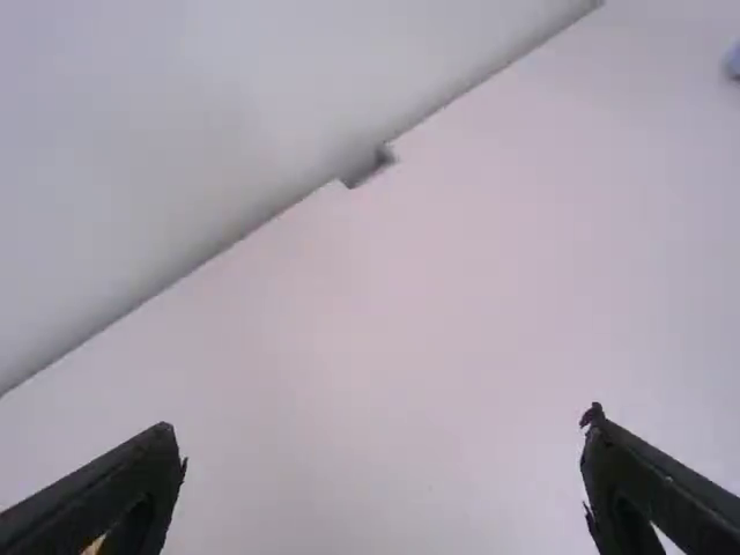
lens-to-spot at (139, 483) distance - 0.08 metres.
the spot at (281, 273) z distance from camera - 0.45 metres.
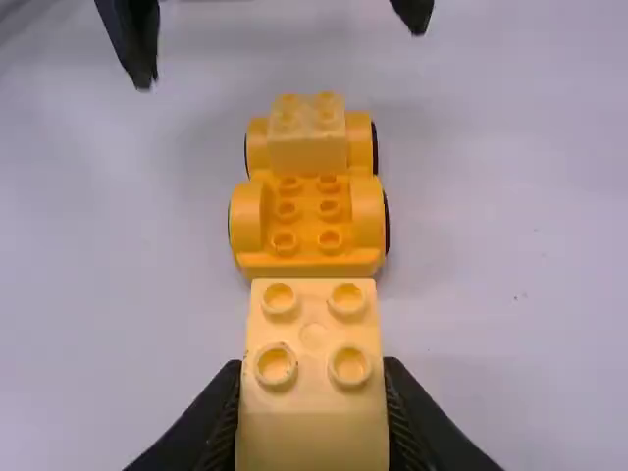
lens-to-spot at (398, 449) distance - 0.08 metres.
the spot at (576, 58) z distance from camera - 0.26 metres.
